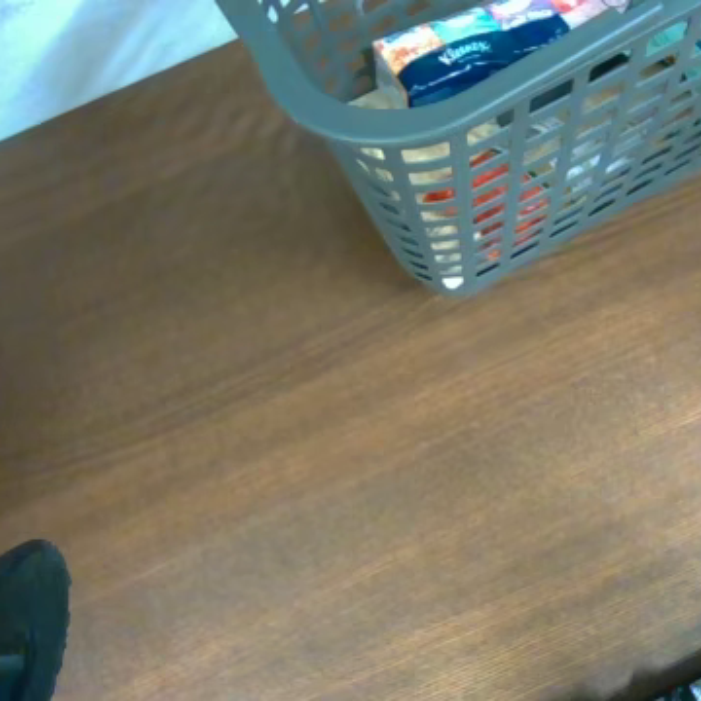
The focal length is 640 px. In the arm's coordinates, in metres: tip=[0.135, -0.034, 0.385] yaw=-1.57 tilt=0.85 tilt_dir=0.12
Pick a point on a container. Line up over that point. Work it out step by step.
Container: pixel (573, 168)
Where the gripper would land: (485, 604)
Gap right in the image ≈ 0.069 m
Gap up in the image ≈ 0.267 m
Image right, in the arm's axes = (cos(yaw), sin(yaw)) = (cos(-1.57), sin(-1.57)) = (0.001, -1.000)
Image up, in the arm's axes = (-sin(yaw), cos(yaw)) = (1.000, 0.001)
Move = gap right × image right + gap up × image up = 0.069 × (0.001, -1.000) + 0.267 × (1.000, 0.001) = (0.267, -0.069) m
Target = tip + move = (0.135, -0.034) + (0.267, -0.069) = (0.402, -0.103) m
Distance to move = √(0.267² + (-0.069)²) = 0.276 m
Lined up before moving (within 0.02 m)? 0.276 ≥ 0.02, so no
